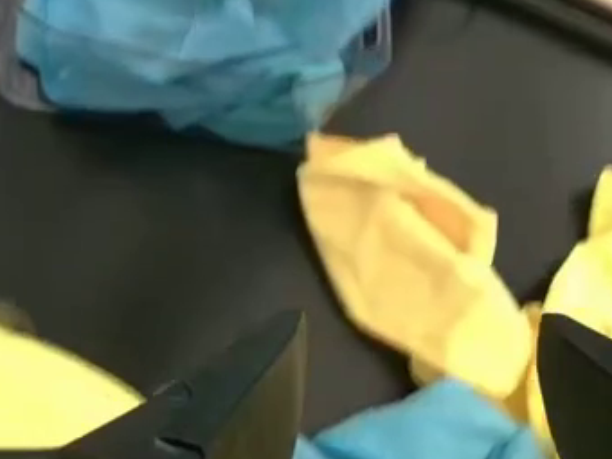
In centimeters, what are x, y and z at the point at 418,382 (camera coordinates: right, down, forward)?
(7.7, 10.4, 39.0)

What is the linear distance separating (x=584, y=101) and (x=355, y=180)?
1.186 feet

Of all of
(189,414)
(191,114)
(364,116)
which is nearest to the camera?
(189,414)

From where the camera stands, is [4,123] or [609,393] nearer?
[609,393]

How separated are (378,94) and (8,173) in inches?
11.54

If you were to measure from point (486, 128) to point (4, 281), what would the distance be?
40.8cm

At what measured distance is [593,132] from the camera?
1.905ft

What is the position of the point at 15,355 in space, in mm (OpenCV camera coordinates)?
(-109, 48, 232)

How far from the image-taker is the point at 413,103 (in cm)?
52.1

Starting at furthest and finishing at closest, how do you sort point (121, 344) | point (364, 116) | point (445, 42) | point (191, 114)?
point (445, 42)
point (364, 116)
point (191, 114)
point (121, 344)

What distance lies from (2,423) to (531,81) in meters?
0.553

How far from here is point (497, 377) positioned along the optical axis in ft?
1.181

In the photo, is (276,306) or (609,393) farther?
(276,306)

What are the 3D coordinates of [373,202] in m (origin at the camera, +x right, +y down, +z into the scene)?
(0.045, -0.018, 0.378)

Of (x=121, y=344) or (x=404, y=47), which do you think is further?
(x=404, y=47)

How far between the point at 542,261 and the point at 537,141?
0.135 meters

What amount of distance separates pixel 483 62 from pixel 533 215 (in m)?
0.178

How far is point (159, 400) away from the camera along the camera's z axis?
70 mm

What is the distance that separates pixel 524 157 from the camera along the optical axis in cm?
53.2

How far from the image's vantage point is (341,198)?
0.392 m

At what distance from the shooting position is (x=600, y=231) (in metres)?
0.486

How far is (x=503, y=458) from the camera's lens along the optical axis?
1.085 feet

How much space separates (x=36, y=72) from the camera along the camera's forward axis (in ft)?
1.329
